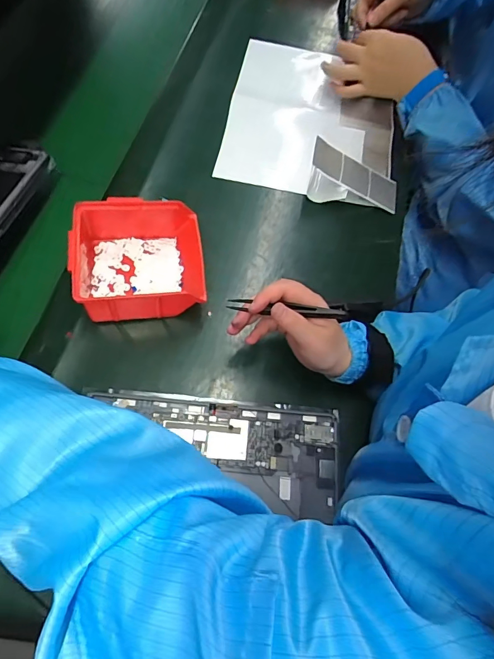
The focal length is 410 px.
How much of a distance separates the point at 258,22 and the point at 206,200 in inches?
14.48

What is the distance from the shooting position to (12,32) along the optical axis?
2.260 feet

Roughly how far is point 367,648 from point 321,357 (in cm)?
26.2

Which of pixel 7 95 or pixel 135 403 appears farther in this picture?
pixel 7 95

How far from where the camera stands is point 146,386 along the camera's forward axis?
0.440 m

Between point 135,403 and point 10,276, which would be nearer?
point 135,403

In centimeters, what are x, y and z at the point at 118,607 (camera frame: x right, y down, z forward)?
(-5.9, 12.7, 18.6)

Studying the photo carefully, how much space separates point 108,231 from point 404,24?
0.540 metres

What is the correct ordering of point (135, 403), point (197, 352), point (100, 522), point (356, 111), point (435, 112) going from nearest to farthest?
1. point (100, 522)
2. point (135, 403)
3. point (197, 352)
4. point (435, 112)
5. point (356, 111)

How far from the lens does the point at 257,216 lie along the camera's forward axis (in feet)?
1.773

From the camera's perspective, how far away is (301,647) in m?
0.141

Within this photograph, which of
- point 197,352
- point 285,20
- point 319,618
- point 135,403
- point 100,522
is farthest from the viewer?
point 285,20

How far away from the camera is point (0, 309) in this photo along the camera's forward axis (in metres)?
0.478

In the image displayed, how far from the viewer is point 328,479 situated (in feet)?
1.301

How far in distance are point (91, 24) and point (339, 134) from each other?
509 millimetres

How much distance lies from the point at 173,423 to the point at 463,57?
0.678 m

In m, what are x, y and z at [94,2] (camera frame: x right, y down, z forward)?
(-0.269, -0.577, 0.721)

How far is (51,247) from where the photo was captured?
1.706ft

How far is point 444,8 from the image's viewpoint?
23.59 inches

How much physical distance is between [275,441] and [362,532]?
0.760 ft

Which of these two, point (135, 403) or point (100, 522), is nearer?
point (100, 522)

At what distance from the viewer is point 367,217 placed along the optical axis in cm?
55.4

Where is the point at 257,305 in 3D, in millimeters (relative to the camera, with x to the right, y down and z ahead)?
(10, -22, 377)
